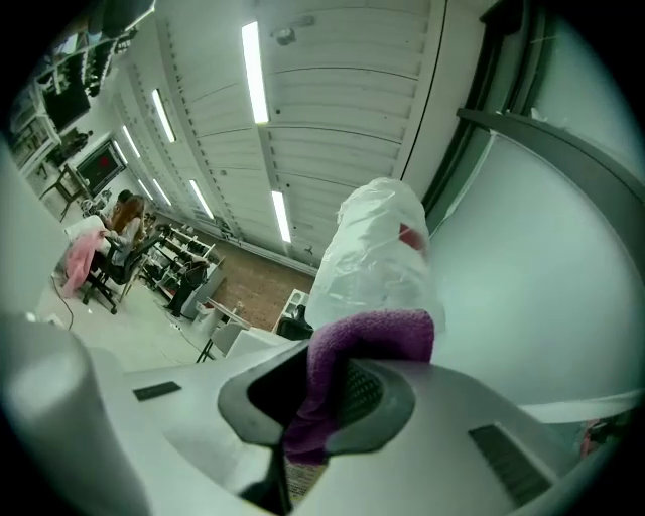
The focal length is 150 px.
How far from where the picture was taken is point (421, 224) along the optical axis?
0.963 feet

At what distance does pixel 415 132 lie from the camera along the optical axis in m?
1.065

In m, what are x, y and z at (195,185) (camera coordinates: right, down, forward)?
(-2.941, -1.790, 2.664)

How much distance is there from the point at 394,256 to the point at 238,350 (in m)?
0.261

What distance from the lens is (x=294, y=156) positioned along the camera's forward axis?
6.171ft

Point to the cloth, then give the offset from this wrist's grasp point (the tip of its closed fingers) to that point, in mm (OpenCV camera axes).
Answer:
(321, 372), offset (6, 10, -28)

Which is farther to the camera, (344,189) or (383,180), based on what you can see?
(344,189)

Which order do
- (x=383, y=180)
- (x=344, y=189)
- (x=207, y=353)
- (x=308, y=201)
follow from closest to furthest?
(x=383, y=180) < (x=207, y=353) < (x=344, y=189) < (x=308, y=201)

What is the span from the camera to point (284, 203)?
2269mm

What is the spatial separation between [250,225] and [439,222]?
389.9 centimetres

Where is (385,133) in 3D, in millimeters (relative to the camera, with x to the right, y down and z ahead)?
(666, -1405, 1283)

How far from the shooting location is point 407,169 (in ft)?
4.457

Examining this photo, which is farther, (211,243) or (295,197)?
(211,243)

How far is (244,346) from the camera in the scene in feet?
0.470

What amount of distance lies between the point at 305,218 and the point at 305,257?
1347 mm

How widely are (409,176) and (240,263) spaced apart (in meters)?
4.205

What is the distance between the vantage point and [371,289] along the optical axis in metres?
0.220

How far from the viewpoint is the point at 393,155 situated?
4.773 ft
